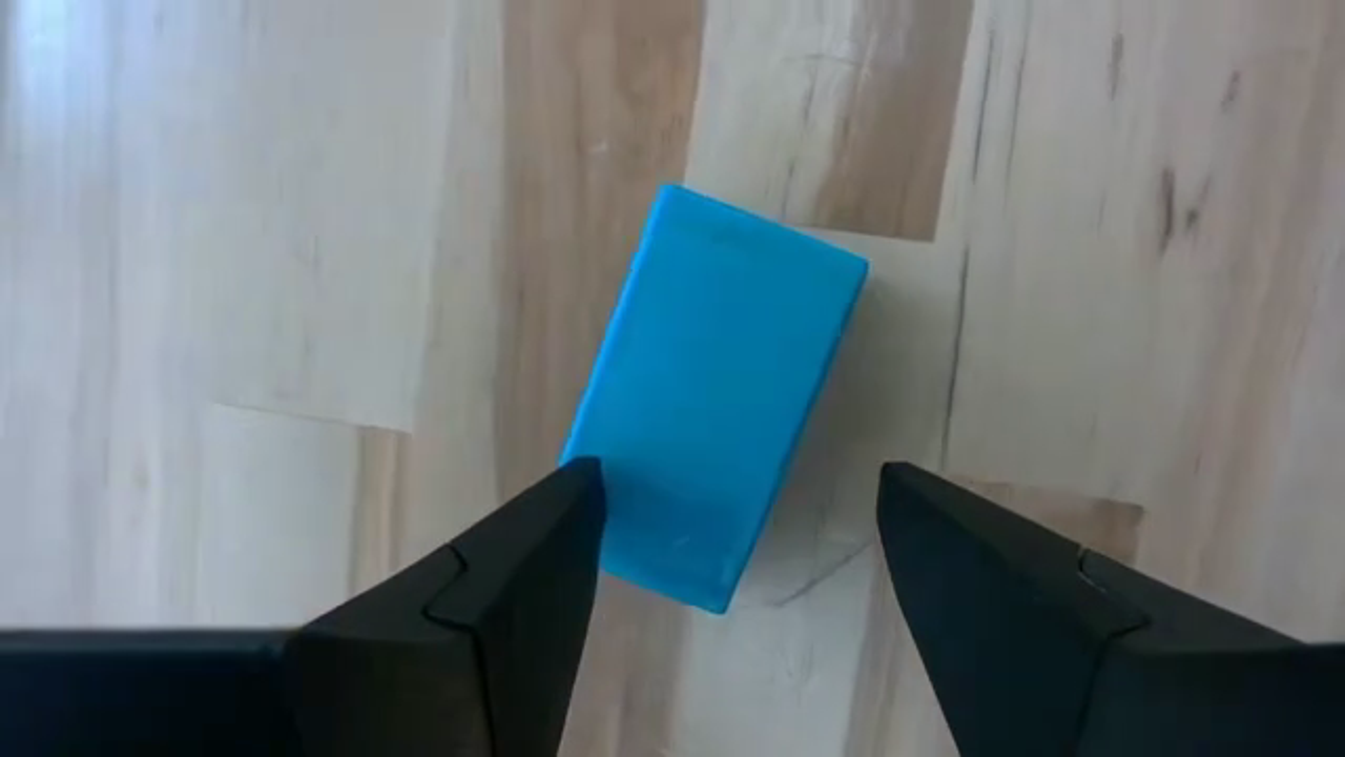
Tip to tip, the teal block seen at column 715, row 398 measures about 5.8 cm.
As far as I can tell, the teal block seen at column 715, row 398 is 10.1 cm from the camera.
